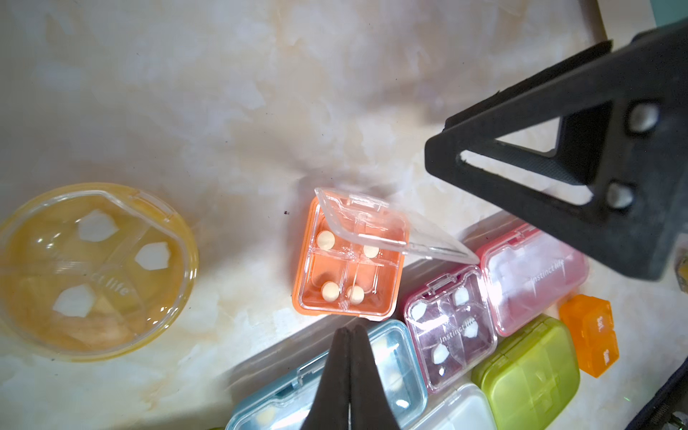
how far is pixel x=328, y=126 from pixel x=252, y=79 in real life
A. 5.0 centimeters B. 0.7 centimeters C. 1.3 centimeters D. 2.6 centimeters
A.
At what distance from the camera does pixel x=202, y=283 appear?
A. 13.6 centimeters B. 104.7 centimeters C. 26.8 centimeters D. 53.0 centimeters
A.
What is the direct line distance between pixel x=471, y=172 and pixel x=170, y=165?
A. 15.1 centimeters B. 5.5 centimeters C. 9.1 centimeters
A.
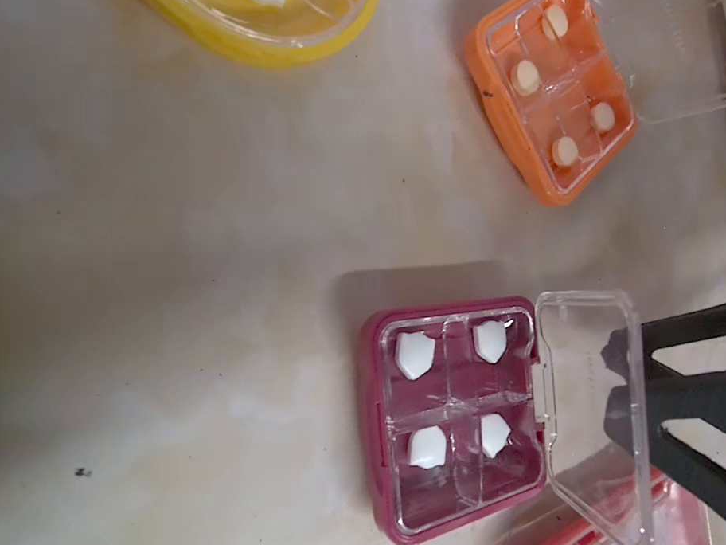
how far is pixel x=21, y=535 from pixel x=543, y=513 in real life
A. 16.8 centimeters B. 9.1 centimeters
A.
At what distance from the camera does pixel x=21, y=535 appear?
A. 22.6 centimeters B. 13.3 centimeters
B.
What is the direct line distance between pixel x=135, y=158 and pixel x=57, y=141 in cm?
1.6 centimeters
